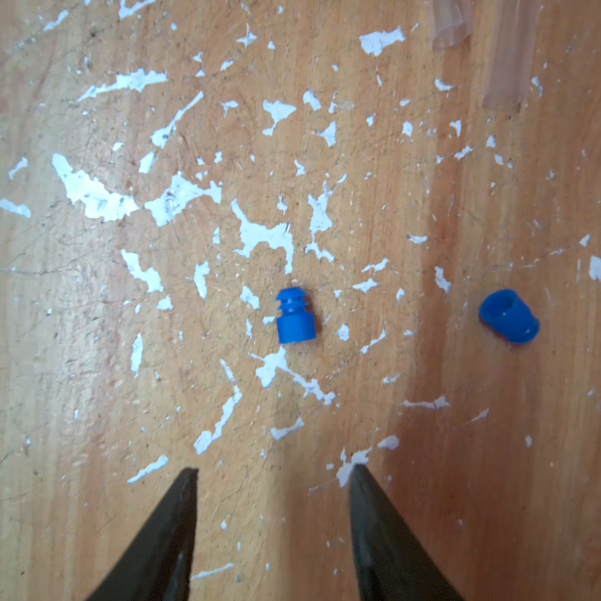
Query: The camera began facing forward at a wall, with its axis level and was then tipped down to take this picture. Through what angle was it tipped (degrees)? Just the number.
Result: 81
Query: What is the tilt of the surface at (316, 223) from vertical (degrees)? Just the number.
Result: 90
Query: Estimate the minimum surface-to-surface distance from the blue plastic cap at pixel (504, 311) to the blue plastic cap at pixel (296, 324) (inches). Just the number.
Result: 3
